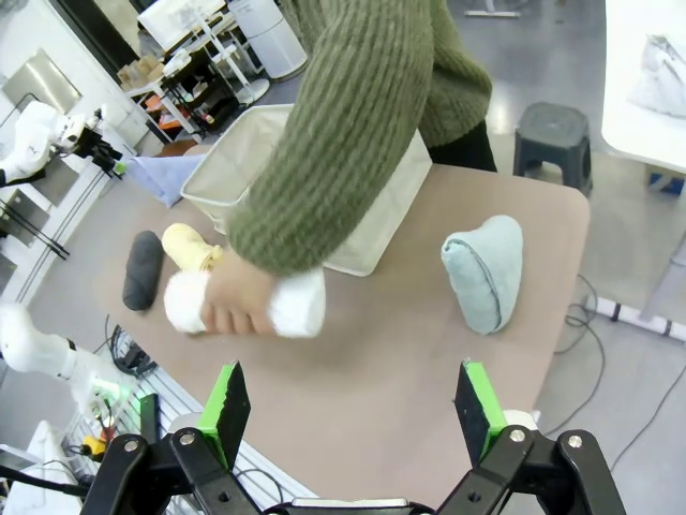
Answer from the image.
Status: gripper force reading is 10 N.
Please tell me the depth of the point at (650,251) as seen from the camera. about 1.26 m
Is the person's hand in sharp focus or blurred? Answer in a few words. Blurred, probably by motion.
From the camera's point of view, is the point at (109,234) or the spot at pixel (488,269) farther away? the point at (109,234)
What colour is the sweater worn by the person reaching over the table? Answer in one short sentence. The sweater is olive green.
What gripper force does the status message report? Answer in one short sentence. The reported gripper force is 10 N.
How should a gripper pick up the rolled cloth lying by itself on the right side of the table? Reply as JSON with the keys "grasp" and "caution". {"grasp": "close the jaws gently across the narrow width of the roll, near its middle", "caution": "keep the roll from coming undone and stay clear of the person's arm"}
